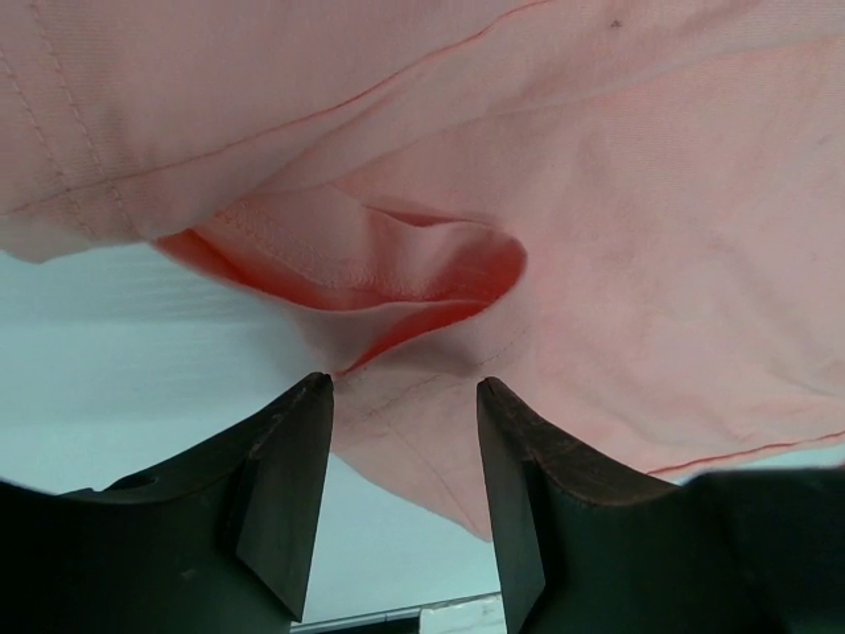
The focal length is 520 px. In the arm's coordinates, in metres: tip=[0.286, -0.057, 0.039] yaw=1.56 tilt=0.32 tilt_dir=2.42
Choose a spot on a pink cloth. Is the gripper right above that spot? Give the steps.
Pink cloth: at (578, 201)
Spot straight below the gripper: (399, 354)
Offset right in the picture ≈ 0.058 m
Offset up in the picture ≈ 0.040 m
Picture right, in the arm's axes = (cos(yaw), sin(yaw)) = (cos(1.56), sin(1.56)) = (0.011, 1.000)
Picture up, in the arm's axes = (-sin(yaw), cos(yaw)) = (-1.000, 0.011)
Move = offset right × picture right + offset up × picture up = 0.058 × (0.011, 1.000) + 0.040 × (-1.000, 0.011) = (-0.039, 0.058) m
New position = tip + move = (0.286, -0.057) + (-0.039, 0.058) = (0.247, 0.001) m
Distance to move = √((-0.039)² + 0.058²) = 0.070 m
Lined up (within 0.02 m)? 0.070 ≥ 0.02, so no
